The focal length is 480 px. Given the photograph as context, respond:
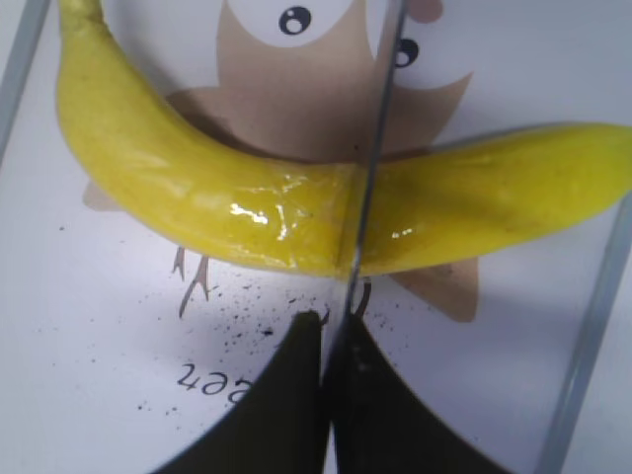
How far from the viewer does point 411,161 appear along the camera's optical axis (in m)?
0.131

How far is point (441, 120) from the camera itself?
15.7 cm

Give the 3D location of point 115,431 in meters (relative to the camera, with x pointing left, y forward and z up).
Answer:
(0.066, 0.159, -0.068)

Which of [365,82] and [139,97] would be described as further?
[365,82]

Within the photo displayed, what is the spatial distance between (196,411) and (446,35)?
14.6 cm

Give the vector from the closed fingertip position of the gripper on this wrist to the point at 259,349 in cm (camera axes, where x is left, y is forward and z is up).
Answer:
(2.2, 3.8, -0.9)

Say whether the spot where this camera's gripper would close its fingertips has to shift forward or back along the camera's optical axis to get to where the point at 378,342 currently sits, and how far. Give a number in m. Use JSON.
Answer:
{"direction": "forward", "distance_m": 0.039}

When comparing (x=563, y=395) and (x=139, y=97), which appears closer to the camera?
(x=139, y=97)

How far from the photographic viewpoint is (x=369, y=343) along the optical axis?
0.331 feet

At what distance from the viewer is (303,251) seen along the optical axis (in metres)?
0.125

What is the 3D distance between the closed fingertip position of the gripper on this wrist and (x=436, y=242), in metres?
0.040

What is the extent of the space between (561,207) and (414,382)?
0.072 metres

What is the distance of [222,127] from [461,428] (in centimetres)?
12.5

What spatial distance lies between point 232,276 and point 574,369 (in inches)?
4.59

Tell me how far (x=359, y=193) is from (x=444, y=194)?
0.022 metres

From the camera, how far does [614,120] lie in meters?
0.159

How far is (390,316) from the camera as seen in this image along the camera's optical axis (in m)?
0.159

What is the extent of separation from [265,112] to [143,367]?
9.1 centimetres

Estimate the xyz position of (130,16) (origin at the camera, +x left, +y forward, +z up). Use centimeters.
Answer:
(5.8, 15.2, 6.4)

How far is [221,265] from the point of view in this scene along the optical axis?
0.157m

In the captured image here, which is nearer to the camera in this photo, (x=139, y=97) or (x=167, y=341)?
(x=139, y=97)

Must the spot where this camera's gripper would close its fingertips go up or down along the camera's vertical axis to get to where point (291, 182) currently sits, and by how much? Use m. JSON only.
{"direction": "up", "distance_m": 0.043}

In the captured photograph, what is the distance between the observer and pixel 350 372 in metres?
0.089

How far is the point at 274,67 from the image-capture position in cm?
15.3

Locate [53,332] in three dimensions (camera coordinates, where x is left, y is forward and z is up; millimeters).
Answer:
(85, 157, -36)
